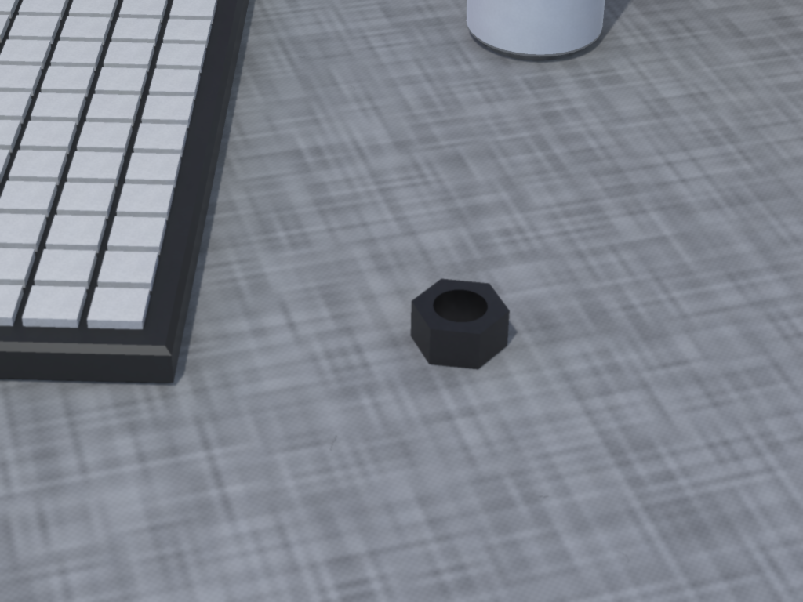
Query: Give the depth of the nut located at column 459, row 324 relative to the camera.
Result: 529 mm
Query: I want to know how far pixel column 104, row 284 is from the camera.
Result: 538 mm
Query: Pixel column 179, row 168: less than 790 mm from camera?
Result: yes
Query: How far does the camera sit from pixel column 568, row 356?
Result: 540 mm
